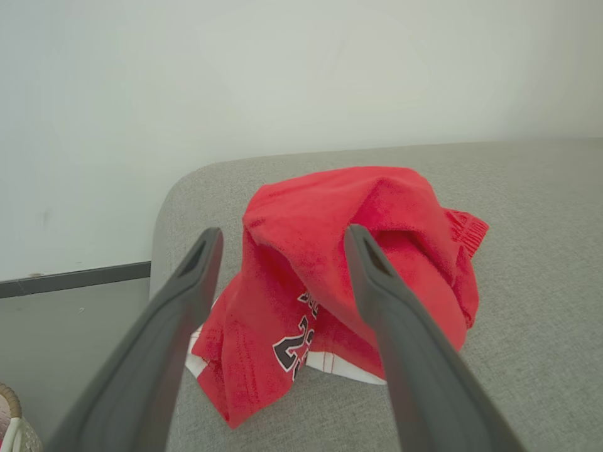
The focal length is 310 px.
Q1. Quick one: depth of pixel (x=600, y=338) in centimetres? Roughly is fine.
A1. 22 cm

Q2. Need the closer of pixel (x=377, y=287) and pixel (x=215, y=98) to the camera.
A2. Pixel (x=377, y=287)

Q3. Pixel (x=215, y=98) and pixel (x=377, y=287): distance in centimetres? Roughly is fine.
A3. 45 cm

